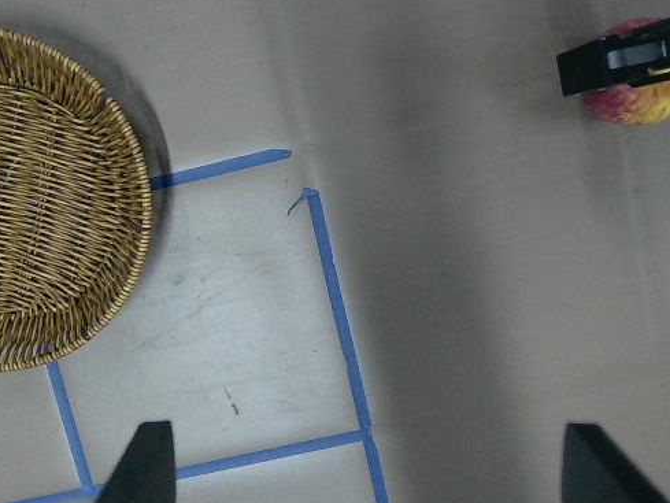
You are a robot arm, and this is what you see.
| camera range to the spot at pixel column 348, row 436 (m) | 0.535 |
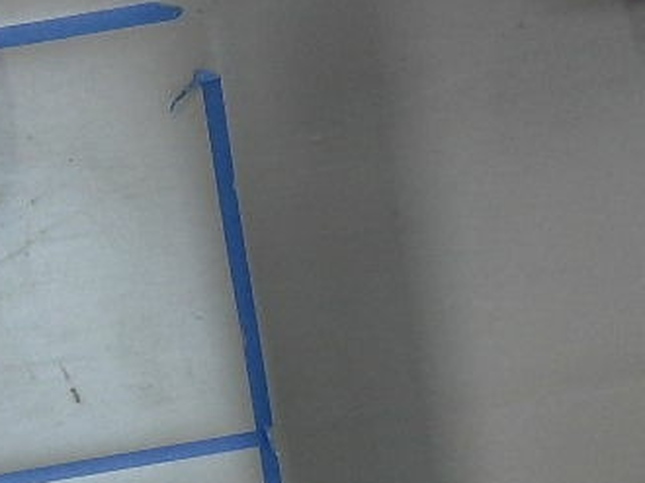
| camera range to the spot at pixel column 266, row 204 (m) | 0.496 |
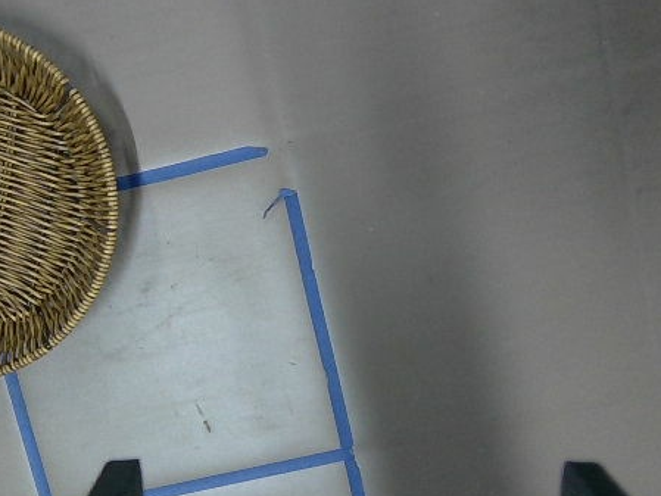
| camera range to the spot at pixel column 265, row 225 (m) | 0.497 |
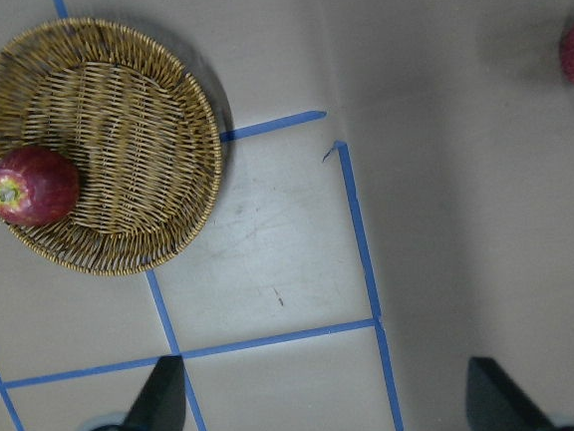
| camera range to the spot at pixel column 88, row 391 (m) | 0.579 |
